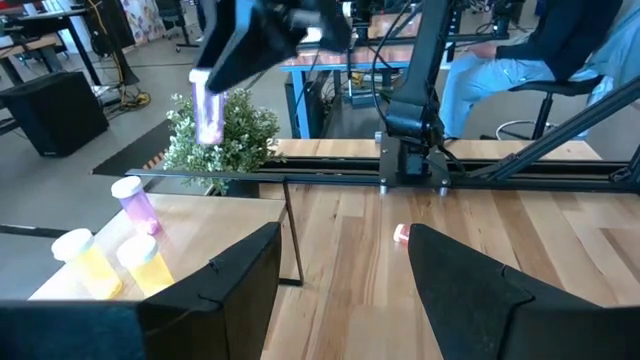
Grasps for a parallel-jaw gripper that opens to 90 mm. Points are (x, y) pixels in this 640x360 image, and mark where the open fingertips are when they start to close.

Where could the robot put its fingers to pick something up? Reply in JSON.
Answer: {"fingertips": [[119, 292], [180, 257]]}

